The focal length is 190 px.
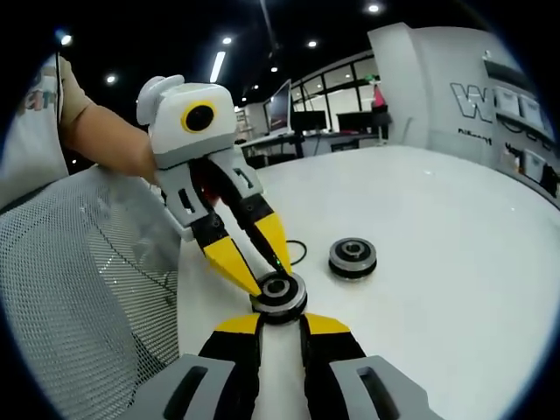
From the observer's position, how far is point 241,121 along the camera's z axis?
13.086ft

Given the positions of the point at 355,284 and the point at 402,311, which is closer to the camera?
the point at 402,311

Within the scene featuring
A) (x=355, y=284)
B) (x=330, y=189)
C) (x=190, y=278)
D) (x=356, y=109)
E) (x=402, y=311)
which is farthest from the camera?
(x=356, y=109)

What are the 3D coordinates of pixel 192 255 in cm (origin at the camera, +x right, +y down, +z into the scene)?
(-11.4, 4.4, 21.4)

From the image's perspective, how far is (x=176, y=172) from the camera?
0.133m

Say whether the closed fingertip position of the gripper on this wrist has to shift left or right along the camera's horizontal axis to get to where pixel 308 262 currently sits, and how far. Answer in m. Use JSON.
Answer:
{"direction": "right", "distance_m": 0.021}

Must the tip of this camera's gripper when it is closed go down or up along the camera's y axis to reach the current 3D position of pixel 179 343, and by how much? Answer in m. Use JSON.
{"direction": "down", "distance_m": 0.033}

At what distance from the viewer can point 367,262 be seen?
0.136 m

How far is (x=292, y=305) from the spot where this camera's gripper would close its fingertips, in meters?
0.013

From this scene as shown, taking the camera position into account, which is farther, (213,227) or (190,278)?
(190,278)

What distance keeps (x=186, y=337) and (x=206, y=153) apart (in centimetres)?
15.7

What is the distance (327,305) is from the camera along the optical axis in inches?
4.95

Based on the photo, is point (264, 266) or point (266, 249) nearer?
point (266, 249)

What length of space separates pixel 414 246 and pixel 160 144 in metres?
0.254

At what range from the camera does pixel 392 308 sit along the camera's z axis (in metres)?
0.108

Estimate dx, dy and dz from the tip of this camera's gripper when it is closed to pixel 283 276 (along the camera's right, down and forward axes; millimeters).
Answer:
(-3, -21, 10)

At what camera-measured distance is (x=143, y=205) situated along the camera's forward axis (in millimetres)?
253

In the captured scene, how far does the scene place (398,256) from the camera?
0.506 ft

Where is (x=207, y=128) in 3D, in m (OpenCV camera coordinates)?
(-0.060, -0.075, 0.127)

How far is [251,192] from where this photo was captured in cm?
14.7

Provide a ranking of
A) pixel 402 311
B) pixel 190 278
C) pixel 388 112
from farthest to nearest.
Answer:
pixel 388 112
pixel 190 278
pixel 402 311

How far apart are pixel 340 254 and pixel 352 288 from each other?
0.031m

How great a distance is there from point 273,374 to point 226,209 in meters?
0.299

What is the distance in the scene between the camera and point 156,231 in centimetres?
26.0

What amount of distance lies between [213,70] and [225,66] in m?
0.384

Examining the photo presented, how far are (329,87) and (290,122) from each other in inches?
140.34

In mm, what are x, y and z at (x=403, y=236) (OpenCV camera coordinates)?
(139, 17, 179)
